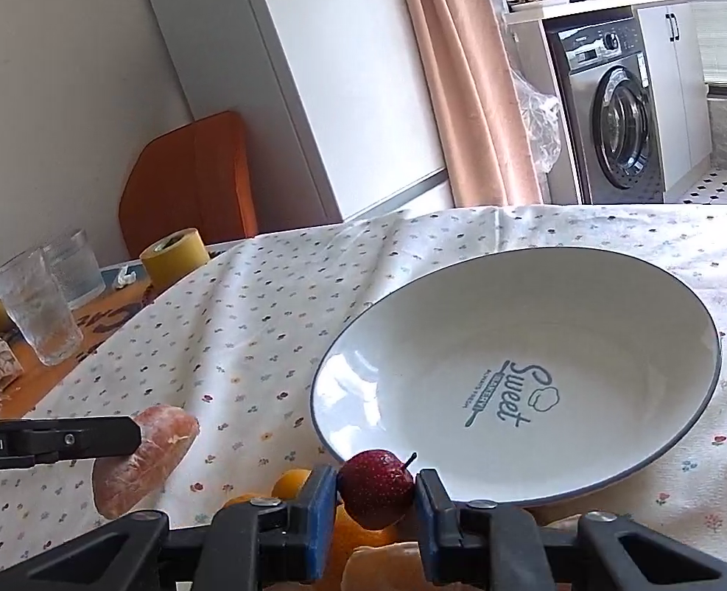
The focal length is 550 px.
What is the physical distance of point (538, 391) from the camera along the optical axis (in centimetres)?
27.2

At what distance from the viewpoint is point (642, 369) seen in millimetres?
247

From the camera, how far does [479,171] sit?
50.52 inches

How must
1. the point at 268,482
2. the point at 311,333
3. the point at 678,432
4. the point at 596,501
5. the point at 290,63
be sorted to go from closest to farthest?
the point at 678,432 < the point at 596,501 < the point at 268,482 < the point at 311,333 < the point at 290,63

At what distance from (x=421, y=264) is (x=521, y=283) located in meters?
0.138

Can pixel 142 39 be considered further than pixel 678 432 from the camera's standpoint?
Yes

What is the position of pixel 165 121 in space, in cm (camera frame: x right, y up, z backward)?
(-53.9, 48.4, -138.5)

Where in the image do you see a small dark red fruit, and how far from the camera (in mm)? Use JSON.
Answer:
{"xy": [373, 487], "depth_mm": 124}

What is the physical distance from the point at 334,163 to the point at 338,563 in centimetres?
99.1

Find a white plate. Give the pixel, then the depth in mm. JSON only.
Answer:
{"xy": [615, 301], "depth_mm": 289}

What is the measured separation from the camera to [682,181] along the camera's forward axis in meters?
2.063

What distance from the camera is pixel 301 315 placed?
44.9 centimetres

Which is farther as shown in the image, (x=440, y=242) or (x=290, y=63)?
(x=290, y=63)

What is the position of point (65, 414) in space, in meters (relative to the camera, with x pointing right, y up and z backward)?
(-0.263, -0.099, -0.423)

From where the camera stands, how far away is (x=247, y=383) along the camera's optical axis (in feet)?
1.252

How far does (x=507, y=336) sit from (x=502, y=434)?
8.0cm

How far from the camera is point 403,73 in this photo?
3.824 feet

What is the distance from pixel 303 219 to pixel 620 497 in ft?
3.512

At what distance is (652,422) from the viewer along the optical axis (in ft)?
0.683
